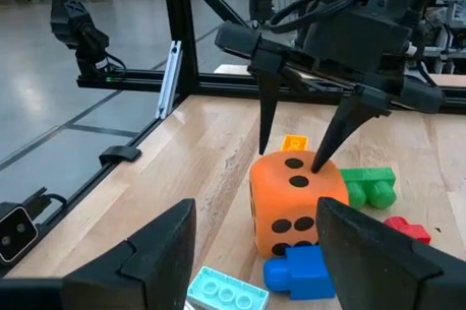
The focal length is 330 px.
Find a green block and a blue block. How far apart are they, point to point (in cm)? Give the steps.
Green block: at (369, 182), depth ≈ 35.4 cm
Blue block: at (295, 273), depth ≈ 26.6 cm
Gap across the image ≈ 12.0 cm
Depth gap = 35.4 - 26.6 = 8.8 cm
Distance = √(gap across the image² + depth gap²) = √(12.0² + 8.8²) = 14.9 cm
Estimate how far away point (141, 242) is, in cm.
7.2
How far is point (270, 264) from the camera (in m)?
0.279
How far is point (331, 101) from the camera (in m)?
0.581
